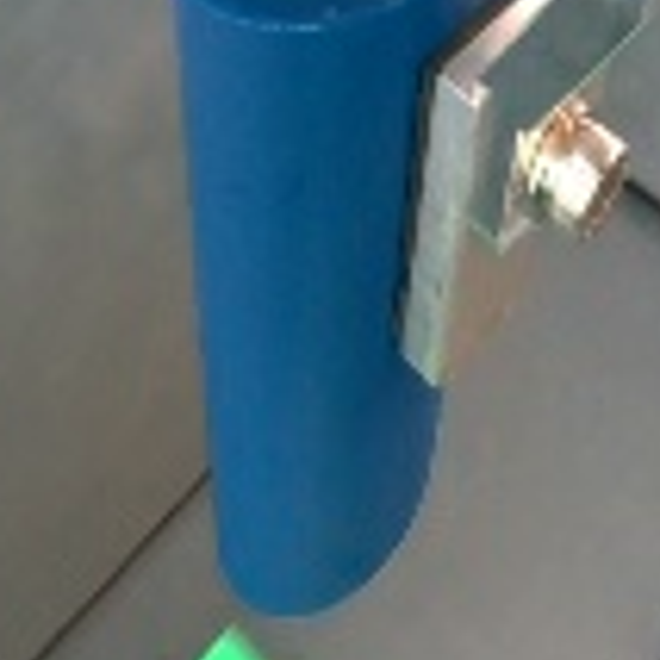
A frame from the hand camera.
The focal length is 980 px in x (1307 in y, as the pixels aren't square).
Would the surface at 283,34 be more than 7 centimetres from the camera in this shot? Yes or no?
yes
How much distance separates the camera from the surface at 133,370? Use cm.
46.0
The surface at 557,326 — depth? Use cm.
54.7
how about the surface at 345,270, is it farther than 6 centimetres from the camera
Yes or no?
yes
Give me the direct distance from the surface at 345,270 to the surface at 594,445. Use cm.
39.9
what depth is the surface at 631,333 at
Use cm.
54.8
